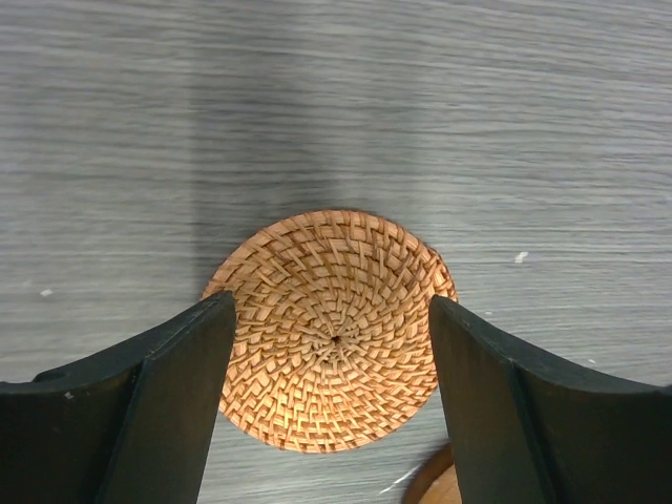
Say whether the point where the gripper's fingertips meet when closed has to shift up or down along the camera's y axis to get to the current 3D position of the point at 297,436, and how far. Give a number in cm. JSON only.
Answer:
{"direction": "down", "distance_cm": 5.7}

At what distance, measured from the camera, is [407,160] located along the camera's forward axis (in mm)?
153

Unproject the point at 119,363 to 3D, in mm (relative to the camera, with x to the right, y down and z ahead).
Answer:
(-43, 22, 80)

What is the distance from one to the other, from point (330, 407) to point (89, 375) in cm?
11.1

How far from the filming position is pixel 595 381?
0.230ft

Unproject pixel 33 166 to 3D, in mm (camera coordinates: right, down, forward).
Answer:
(-96, -28, 129)

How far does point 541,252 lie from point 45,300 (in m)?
0.195

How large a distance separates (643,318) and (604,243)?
0.052 meters

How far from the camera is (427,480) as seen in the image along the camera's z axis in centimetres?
19.7

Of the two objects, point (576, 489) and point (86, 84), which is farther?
point (86, 84)

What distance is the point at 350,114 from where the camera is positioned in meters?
0.144

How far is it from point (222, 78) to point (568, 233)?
0.501 feet

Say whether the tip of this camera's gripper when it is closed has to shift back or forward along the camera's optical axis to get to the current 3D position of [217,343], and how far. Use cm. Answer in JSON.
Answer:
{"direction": "back", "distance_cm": 2.3}

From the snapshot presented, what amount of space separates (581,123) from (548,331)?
9.3 cm

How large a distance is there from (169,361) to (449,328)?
7.5cm

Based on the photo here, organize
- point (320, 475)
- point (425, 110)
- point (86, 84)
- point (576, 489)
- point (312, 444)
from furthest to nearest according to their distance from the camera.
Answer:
point (320, 475) → point (312, 444) → point (425, 110) → point (86, 84) → point (576, 489)

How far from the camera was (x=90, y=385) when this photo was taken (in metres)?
0.063

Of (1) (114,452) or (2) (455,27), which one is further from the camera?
(2) (455,27)

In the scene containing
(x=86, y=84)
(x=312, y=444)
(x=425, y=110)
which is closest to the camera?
(x=86, y=84)

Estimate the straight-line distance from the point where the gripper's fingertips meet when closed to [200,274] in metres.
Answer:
0.049

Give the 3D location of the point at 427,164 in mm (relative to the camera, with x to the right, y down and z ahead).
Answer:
(34, -34, 155)

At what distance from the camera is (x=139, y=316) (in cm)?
15.1

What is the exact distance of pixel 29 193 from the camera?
13.1cm

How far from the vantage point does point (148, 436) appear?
0.262ft

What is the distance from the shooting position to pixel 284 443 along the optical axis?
0.167 meters

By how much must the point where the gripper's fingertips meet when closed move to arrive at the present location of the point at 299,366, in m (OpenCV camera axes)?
(-0.012, 0.027, 0.010)
